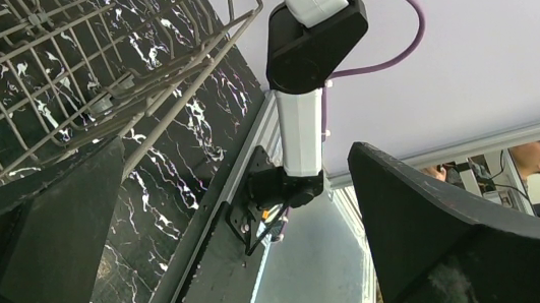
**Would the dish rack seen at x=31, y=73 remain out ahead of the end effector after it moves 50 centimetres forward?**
No

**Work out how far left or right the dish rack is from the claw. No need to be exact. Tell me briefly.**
Just about 23 centimetres to the left.

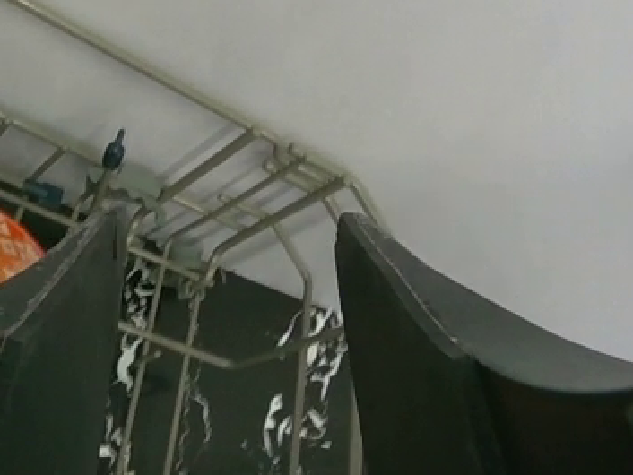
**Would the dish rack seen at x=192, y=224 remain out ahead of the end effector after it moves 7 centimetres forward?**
Yes

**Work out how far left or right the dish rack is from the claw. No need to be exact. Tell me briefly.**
Just about 2 centimetres to the left.

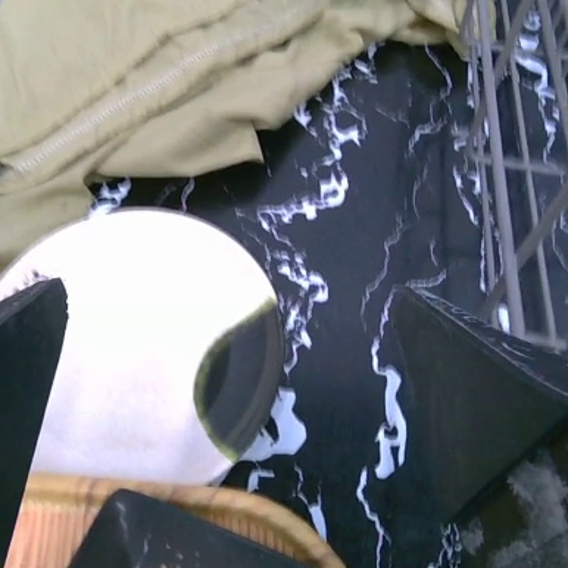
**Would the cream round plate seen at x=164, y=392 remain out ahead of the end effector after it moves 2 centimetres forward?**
Yes

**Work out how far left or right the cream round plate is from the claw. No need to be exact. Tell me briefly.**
Just about 3 centimetres to the left.

